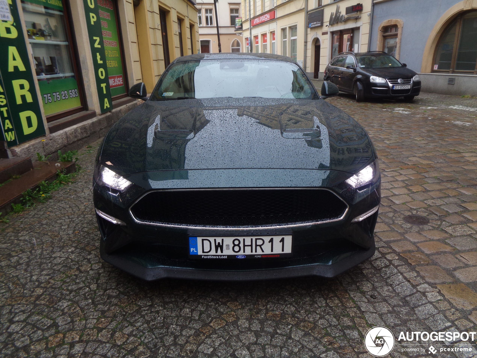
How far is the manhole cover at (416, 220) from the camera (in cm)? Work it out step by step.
Opposite edges: (403, 218), (429, 221)
True size: about 23.3 cm
Size in pixels = sqrt((429 - 403)^2 + (221 - 218)^2) = 26 px
Focal length: about 360 px
Depth = focal length * true size / size in pixels = 360 * 23.3 / 26 = 322.6 cm
